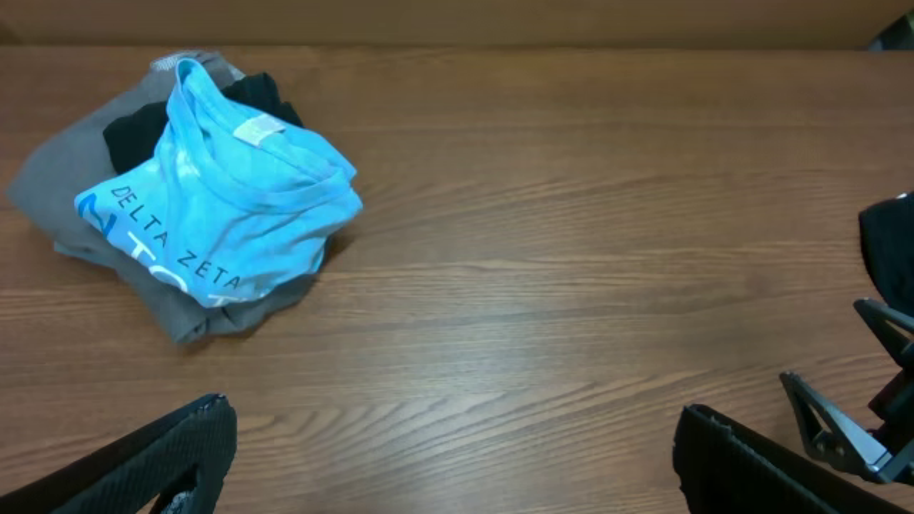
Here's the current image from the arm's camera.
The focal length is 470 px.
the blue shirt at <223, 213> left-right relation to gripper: left
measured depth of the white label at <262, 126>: 44.6 cm
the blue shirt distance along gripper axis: 31.3 cm
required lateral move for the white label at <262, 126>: left
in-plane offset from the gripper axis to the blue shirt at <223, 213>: left: 20.9 cm, down: 7.3 cm
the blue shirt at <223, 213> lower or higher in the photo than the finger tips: higher
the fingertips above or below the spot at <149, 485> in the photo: above
